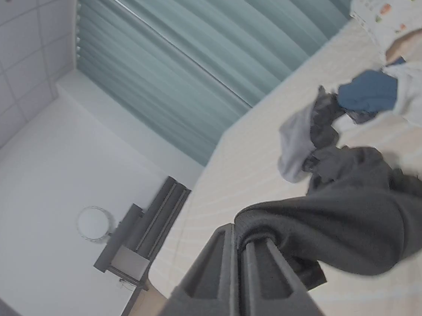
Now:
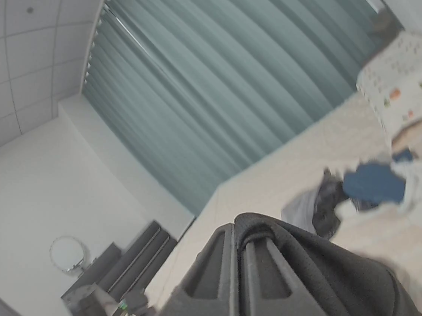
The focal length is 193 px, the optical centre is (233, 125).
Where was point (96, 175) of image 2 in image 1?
[106, 145]
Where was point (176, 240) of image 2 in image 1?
[190, 190]
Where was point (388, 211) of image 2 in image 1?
[386, 118]
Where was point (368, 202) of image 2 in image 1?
[364, 113]
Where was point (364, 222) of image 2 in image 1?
[363, 132]
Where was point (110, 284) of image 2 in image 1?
[137, 243]
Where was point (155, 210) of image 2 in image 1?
[168, 167]
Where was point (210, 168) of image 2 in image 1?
[214, 118]
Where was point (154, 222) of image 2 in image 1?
[169, 178]
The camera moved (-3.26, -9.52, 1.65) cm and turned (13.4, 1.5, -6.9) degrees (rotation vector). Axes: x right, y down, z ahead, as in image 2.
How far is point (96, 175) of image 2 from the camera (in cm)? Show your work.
In image 1: (106, 145)
Lens distortion: too large to triangulate
Depth by eye ≈ 258.9 cm
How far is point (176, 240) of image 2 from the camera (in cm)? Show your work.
In image 1: (190, 190)
Lens distortion: too large to triangulate
Depth by eye ≈ 255.1 cm
